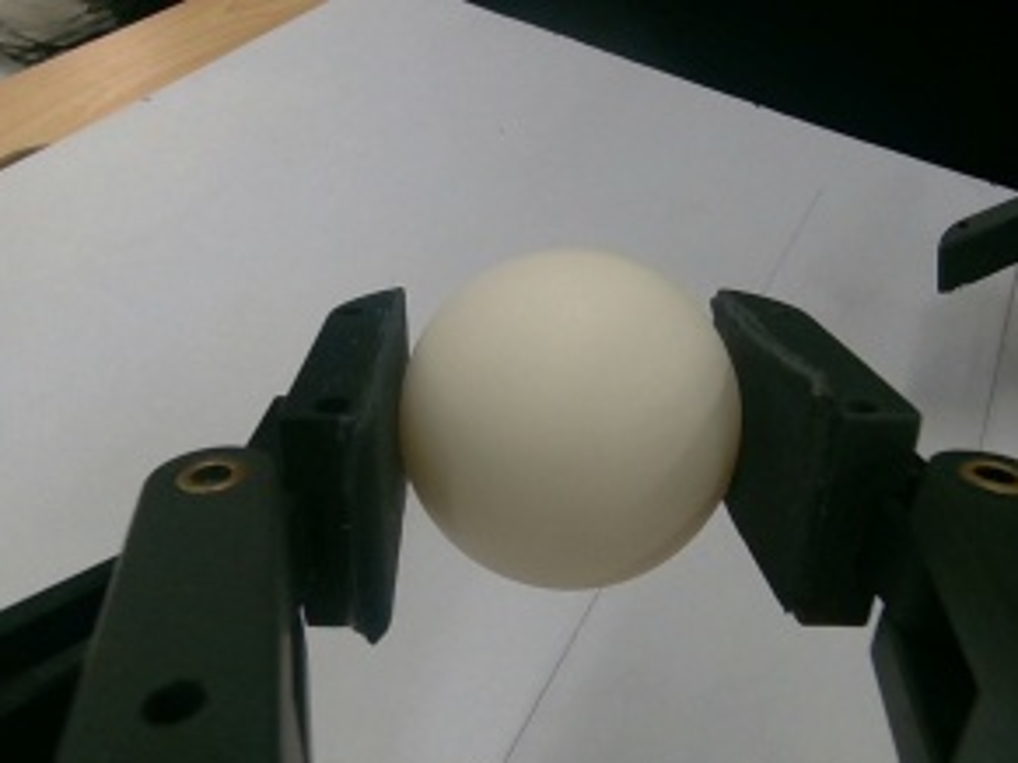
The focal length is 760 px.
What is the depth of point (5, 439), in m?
0.231
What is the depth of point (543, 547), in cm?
9.5
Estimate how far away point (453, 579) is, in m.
0.217
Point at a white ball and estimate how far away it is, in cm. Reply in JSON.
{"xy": [568, 390], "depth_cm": 9.2}
